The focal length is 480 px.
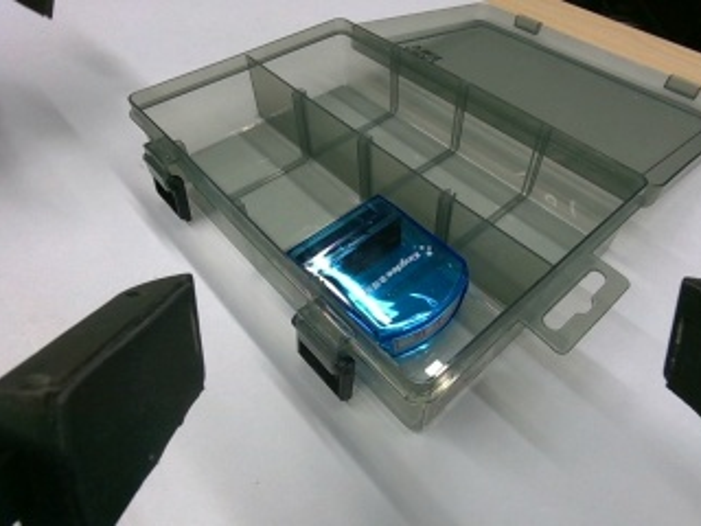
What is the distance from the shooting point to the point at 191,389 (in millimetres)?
86

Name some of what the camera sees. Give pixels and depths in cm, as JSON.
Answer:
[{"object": "blue case", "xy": [388, 272], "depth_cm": 17.8}]

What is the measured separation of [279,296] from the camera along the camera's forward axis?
0.203m

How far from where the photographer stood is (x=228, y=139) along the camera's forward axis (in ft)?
0.894

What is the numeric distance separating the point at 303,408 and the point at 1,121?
0.262 meters

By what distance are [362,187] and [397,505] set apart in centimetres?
13.5

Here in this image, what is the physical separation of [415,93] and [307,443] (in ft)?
0.619

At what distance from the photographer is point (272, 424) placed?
169mm

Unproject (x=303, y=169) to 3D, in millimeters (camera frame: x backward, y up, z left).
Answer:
(-253, 49, 24)

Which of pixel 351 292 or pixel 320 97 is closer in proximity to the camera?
pixel 351 292

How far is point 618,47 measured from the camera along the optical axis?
0.370m

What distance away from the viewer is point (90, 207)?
0.245m

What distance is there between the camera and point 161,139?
213 millimetres

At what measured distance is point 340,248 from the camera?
188 millimetres

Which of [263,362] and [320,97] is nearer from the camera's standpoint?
[263,362]

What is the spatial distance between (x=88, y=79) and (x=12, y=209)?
0.120 m

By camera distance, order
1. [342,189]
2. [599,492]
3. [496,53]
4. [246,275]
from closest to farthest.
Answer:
[599,492] → [246,275] → [342,189] → [496,53]

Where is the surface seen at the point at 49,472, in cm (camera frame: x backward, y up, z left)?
(-5.7, -2.4, 3.4)
